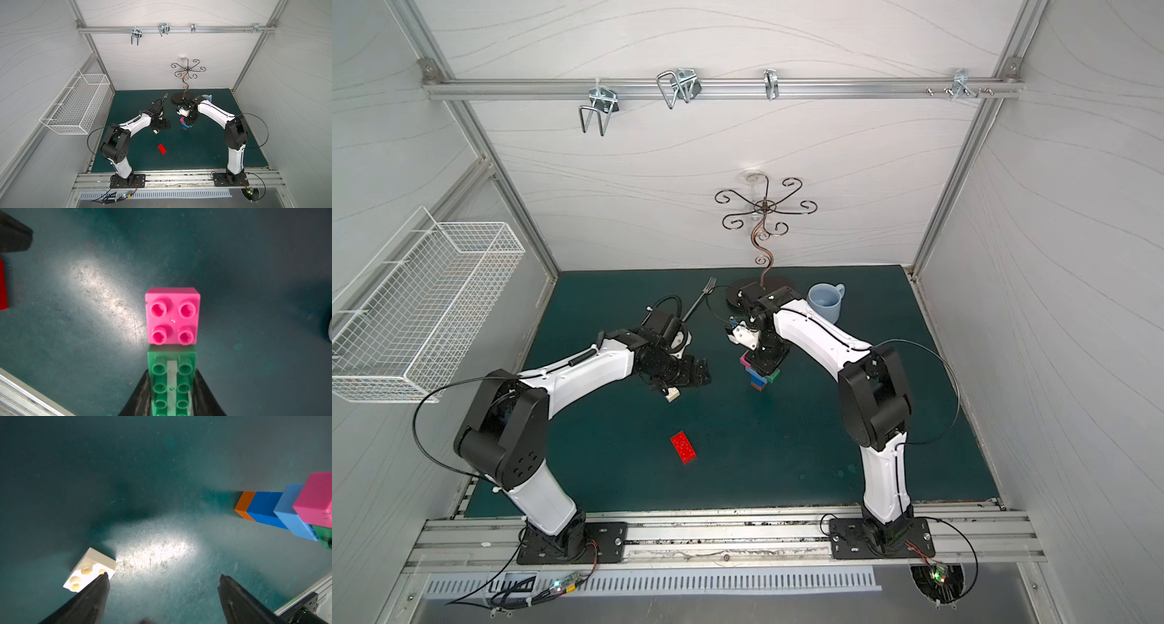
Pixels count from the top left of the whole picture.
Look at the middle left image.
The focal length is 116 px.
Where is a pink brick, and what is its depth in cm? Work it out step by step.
Position in the image: (172, 316)
Edge pixels: (146, 316), (198, 316)
Apparent size = 198 - 146 = 52 px
Physical size ~ 3.2 cm
Depth = focal length * physical size / apparent size = 116 * 3.2 / 52 = 7.1 cm
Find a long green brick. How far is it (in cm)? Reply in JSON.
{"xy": [171, 381], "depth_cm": 7.7}
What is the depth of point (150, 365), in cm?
7.4
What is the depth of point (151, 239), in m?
0.15
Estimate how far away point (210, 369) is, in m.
0.21
